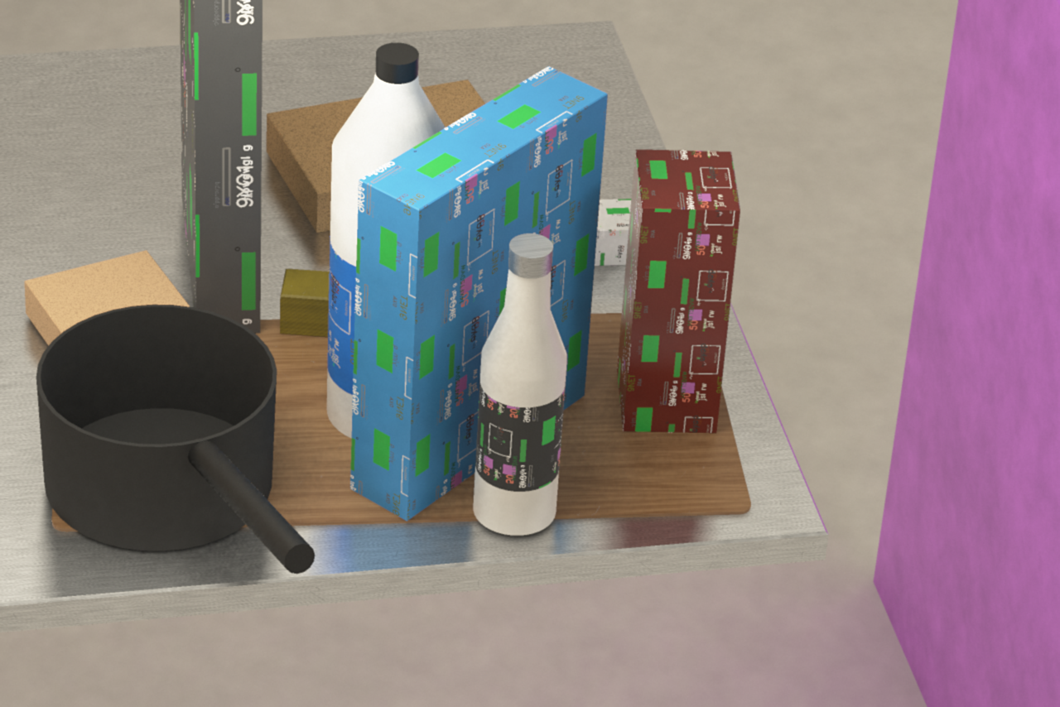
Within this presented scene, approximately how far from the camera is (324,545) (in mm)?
2398

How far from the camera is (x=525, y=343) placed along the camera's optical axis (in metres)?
2.33

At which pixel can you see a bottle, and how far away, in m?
(521, 400), 2.343 m

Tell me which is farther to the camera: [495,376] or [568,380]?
[568,380]

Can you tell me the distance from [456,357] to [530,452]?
8.5 centimetres

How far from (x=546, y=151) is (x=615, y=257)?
347 millimetres

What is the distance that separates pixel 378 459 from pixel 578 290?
0.20m

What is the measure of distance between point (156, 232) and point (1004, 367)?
80.7 centimetres

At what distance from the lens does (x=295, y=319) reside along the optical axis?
2587 mm

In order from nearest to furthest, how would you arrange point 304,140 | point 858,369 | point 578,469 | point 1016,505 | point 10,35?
point 578,469, point 304,140, point 1016,505, point 858,369, point 10,35

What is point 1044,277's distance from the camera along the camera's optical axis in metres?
2.92

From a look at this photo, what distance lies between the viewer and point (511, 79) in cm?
292.3

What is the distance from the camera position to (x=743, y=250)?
3.98 metres

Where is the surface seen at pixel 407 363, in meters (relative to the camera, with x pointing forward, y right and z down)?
(2.340, -0.085, 0.007)

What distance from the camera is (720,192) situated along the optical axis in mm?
2422

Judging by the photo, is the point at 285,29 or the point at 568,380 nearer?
the point at 568,380

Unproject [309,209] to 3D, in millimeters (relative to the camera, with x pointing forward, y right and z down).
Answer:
(2723, -178, -116)

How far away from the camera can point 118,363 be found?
247.4cm

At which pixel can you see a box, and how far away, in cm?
[460, 274], 233.7 cm
